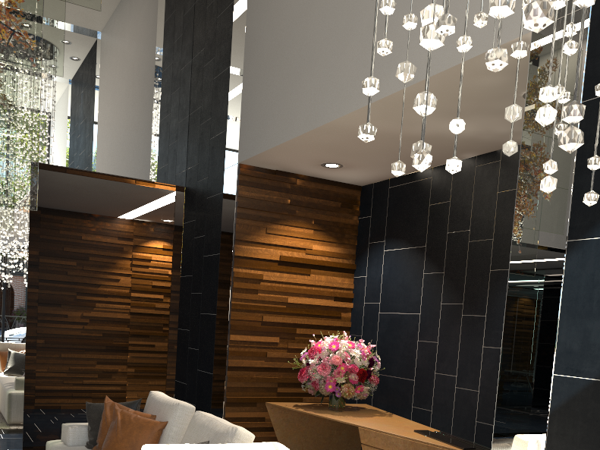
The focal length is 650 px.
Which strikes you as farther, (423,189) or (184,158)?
(184,158)

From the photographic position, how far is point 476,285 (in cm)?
500

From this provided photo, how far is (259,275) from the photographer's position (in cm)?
594

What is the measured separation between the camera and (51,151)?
6539 mm

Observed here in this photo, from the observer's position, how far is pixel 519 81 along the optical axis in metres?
3.78

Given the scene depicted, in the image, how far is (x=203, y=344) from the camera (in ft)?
20.5

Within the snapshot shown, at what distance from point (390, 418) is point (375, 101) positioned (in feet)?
7.76

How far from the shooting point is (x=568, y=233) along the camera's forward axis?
281 centimetres

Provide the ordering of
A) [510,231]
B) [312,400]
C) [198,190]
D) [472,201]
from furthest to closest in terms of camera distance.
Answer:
[198,190], [312,400], [472,201], [510,231]

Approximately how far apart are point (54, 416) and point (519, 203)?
284 inches

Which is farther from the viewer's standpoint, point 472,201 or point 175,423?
point 472,201

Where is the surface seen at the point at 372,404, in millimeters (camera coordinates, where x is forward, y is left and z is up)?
(5880, -681, -1635)

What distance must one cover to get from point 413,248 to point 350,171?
0.89 metres

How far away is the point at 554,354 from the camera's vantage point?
108 inches

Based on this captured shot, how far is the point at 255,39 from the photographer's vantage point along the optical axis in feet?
19.5

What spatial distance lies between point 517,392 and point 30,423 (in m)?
6.62

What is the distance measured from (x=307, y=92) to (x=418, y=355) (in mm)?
2245

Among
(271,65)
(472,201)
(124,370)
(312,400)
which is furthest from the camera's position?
(124,370)

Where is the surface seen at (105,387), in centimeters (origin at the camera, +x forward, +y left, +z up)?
(929, 287, -233)

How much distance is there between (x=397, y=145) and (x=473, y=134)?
60cm

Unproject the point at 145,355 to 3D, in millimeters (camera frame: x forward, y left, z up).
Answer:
(9640, 2331, -1921)

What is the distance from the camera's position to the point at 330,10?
487cm

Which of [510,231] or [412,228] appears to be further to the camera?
[412,228]
